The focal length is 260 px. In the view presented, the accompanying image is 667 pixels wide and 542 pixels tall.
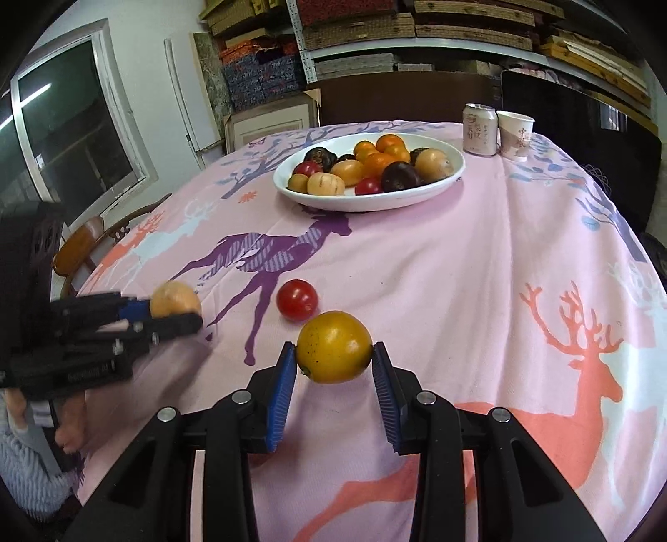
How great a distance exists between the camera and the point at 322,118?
108.8 cm

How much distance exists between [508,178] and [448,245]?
19.9cm

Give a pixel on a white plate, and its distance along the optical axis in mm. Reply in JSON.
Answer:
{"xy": [417, 198], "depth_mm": 236}

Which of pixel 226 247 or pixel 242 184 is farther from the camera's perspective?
pixel 242 184

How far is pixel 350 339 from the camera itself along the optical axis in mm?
117

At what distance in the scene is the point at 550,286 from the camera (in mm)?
151

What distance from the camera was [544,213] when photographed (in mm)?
209

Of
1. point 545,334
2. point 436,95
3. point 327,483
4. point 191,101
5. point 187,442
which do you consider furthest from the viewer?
point 191,101

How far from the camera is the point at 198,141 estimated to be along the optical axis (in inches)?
47.17

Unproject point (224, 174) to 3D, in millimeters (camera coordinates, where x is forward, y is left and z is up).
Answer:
(489, 242, 242)

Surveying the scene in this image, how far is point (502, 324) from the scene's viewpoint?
146mm

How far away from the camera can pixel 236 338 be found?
187mm

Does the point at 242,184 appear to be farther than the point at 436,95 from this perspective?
No

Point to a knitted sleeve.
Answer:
(25, 480)

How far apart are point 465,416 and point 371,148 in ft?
1.172

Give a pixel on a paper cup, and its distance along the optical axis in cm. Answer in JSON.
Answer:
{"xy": [515, 136], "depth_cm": 29.8}

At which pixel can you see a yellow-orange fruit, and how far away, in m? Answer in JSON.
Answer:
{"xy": [334, 347], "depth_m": 0.114}

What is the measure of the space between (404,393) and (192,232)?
36.0 cm

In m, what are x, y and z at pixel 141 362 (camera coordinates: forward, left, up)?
(0.180, 0.179, -0.072)

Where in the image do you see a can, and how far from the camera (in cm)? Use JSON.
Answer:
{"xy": [480, 130], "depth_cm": 32.1}

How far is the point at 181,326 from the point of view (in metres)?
0.148

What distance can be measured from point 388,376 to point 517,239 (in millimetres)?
203
